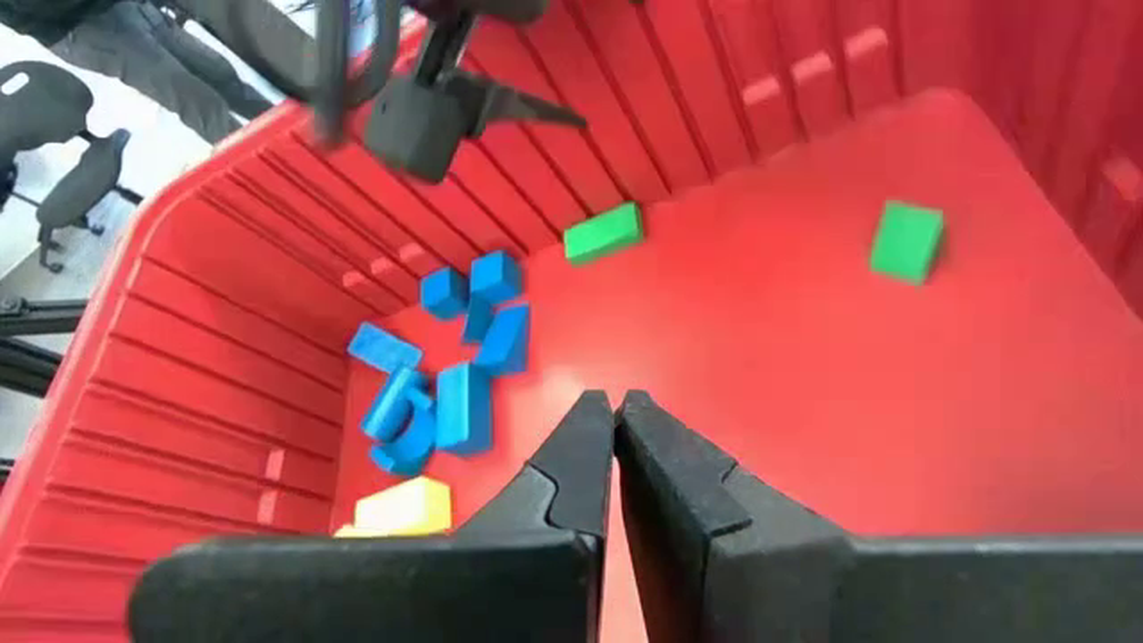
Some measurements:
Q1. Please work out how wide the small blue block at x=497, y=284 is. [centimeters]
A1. 3.4cm.

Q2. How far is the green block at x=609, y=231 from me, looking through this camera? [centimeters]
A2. 35.6cm.

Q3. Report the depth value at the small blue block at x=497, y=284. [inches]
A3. 14.6in.

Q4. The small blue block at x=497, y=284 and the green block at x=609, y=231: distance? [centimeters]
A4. 7.9cm.

